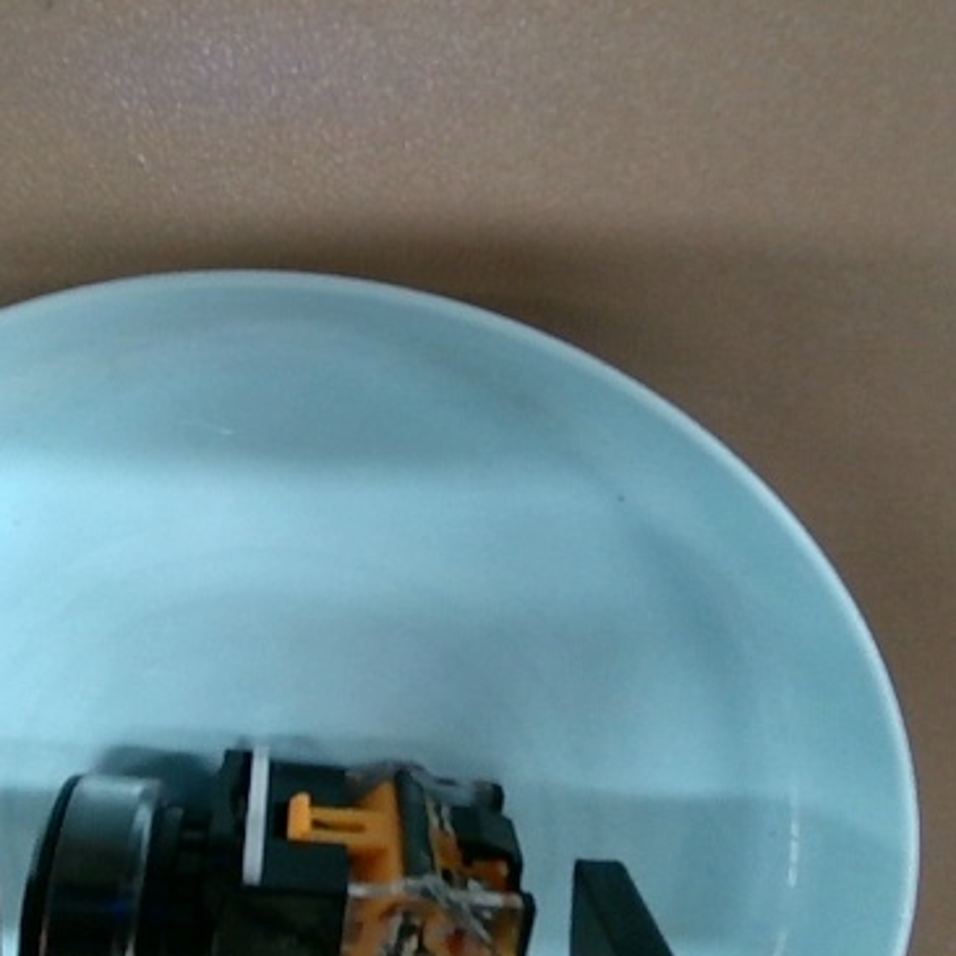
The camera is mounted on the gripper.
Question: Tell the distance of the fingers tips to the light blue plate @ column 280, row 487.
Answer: About 67 mm from the light blue plate @ column 280, row 487.

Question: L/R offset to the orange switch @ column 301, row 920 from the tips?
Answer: Something like 3 mm right.

